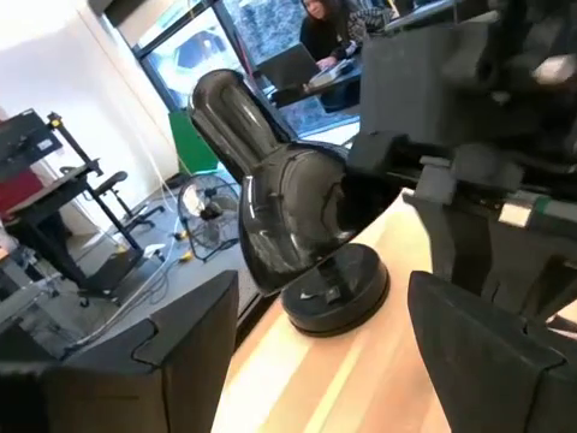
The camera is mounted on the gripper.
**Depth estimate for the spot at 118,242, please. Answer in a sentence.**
The depth of the spot at 118,242 is 381 cm.

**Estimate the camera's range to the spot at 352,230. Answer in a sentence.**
The depth at the spot at 352,230 is 27 cm.

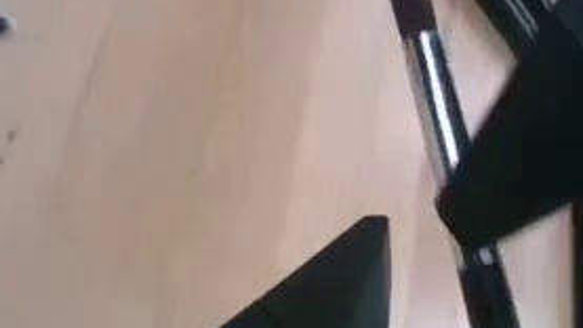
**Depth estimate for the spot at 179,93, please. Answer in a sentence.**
The depth of the spot at 179,93 is 25 cm.

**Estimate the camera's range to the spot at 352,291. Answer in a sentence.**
The depth at the spot at 352,291 is 8 cm.

